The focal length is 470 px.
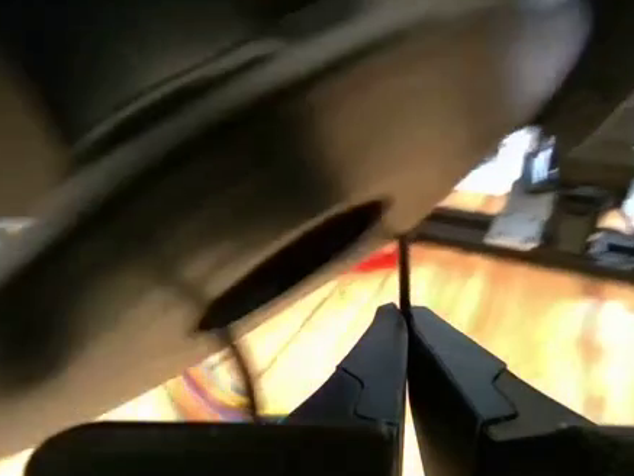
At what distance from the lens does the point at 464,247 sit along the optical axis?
500 millimetres

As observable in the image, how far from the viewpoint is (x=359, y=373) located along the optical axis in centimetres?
6.9

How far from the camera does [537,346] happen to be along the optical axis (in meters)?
0.377

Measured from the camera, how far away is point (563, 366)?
35.7 cm

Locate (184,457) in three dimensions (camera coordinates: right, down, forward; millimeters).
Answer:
(-10, 16, 35)

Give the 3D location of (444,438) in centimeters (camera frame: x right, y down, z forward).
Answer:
(1.9, 3.0, 6.8)

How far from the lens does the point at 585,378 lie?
346mm

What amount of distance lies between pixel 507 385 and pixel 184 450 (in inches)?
1.83

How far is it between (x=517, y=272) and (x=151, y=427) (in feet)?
1.575

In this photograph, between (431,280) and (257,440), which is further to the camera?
(431,280)

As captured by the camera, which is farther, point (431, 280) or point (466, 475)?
point (431, 280)

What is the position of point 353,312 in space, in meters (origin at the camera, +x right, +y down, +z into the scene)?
(0.034, 0.069, 0.431)

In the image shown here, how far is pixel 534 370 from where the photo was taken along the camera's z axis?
0.357m

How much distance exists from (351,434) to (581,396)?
0.371m

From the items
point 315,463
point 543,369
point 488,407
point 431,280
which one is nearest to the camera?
point 315,463

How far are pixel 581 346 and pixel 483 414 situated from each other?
0.381 metres

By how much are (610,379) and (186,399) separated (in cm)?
32.4

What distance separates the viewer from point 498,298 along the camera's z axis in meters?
0.433

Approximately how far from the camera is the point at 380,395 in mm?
63

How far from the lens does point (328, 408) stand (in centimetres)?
6.1

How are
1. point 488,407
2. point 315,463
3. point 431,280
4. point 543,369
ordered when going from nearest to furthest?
point 315,463 < point 488,407 < point 543,369 < point 431,280

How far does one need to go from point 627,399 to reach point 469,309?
141 millimetres
